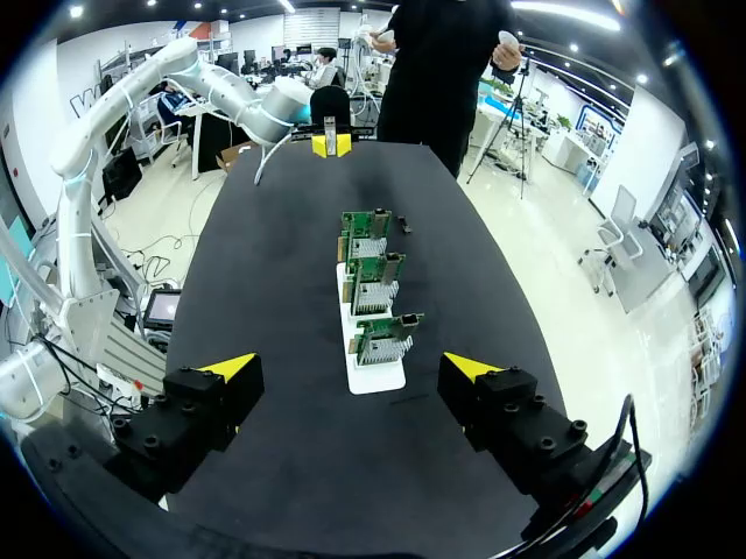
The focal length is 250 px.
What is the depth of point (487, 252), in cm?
48.8
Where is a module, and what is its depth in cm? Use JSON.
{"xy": [371, 285], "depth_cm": 29.9}
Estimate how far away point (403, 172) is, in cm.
65.3
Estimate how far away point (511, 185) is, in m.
2.291
